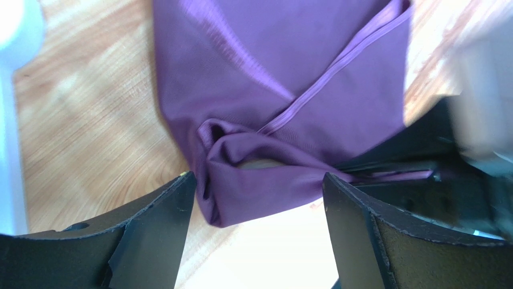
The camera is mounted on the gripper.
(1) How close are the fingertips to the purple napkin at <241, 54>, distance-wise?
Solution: About 9.5 centimeters.
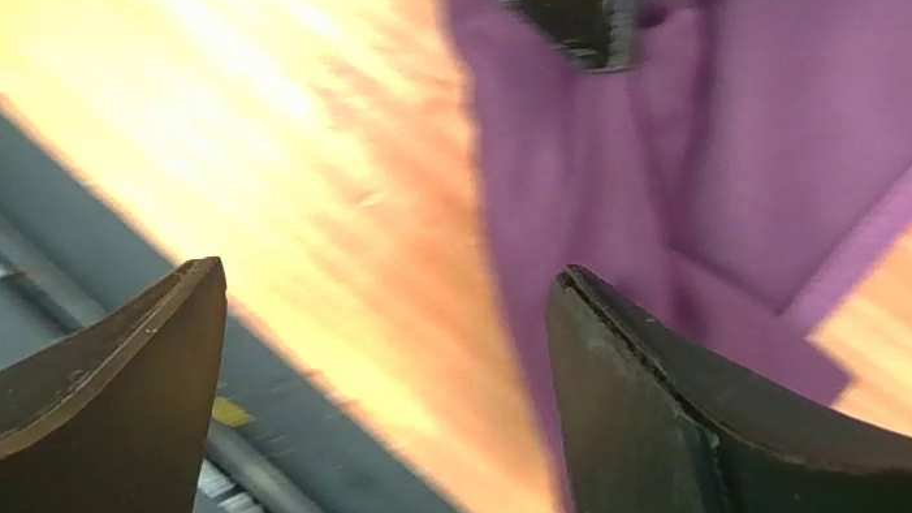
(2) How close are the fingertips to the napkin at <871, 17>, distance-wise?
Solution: About 12.8 centimeters.
